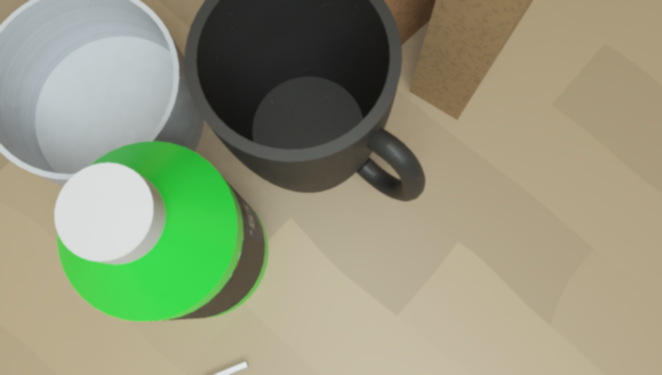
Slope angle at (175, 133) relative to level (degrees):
90
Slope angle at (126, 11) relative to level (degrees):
90
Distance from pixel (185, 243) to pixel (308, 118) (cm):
13.6
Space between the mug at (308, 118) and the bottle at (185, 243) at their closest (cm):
0.9
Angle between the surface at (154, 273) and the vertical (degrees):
37
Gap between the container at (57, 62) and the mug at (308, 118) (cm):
1.7
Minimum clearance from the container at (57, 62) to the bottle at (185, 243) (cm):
0.9
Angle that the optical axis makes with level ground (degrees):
79
